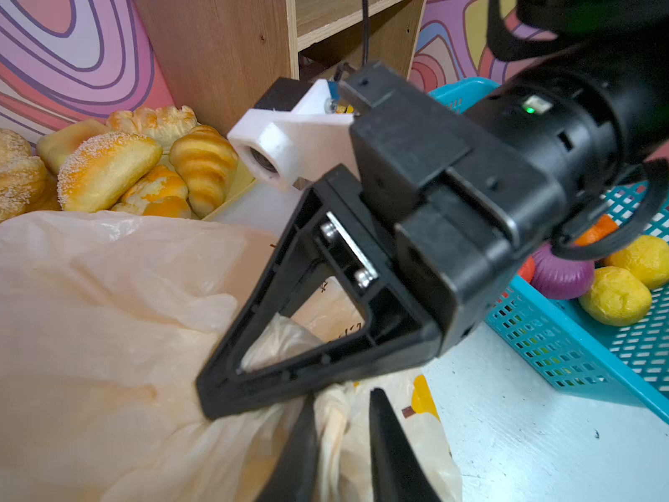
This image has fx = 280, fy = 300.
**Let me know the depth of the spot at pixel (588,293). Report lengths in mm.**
288

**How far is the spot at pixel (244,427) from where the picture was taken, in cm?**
10.0

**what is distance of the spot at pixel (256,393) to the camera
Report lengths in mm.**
92

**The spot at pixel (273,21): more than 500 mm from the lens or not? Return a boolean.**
false

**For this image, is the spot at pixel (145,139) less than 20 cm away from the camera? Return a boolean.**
false

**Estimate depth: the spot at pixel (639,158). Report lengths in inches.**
3.4

